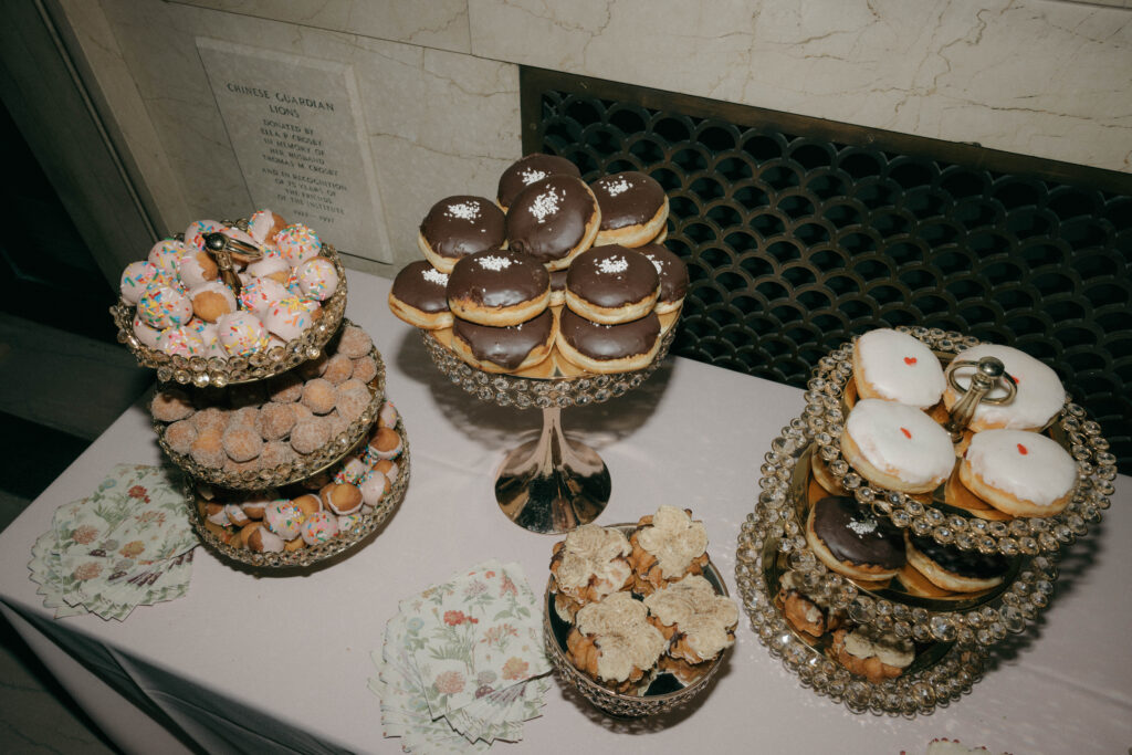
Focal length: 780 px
**Question:** Please determine whether the round serving tray seen at x=937, y=511 is closer to the camera than the spot at pixel x=483, y=534.
1: Yes 2: No
**Answer:** 1

**Question:** The crystal beaded cake stand seen at x=549, y=459 to the donut seen at x=1027, y=396, how far?
1: 44.2 cm 2: 69.1 cm
**Answer:** 1

**Question:** Which is farther away in this picture, the donut seen at x=1027, y=396 or the crystal beaded cake stand seen at x=549, y=459?
1: the crystal beaded cake stand 2: the donut
**Answer:** 1

**Question:** The spot at pixel x=811, y=331 further away than the spot at pixel x=285, y=455?
1: Yes 2: No
**Answer:** 1

**Question:** How far apart, point to point, are the spot at pixel x=660, y=85 and the round serving tray seen at x=937, y=511?
1: 49.7 cm 2: 74.3 cm
**Answer:** 1

**Question:** Please tell me the depth of the spot at pixel x=660, y=85 as seen from the camera.
1: 79.2 cm 2: 258.2 cm 3: 143.0 cm 4: 43.9 cm
**Answer:** 1

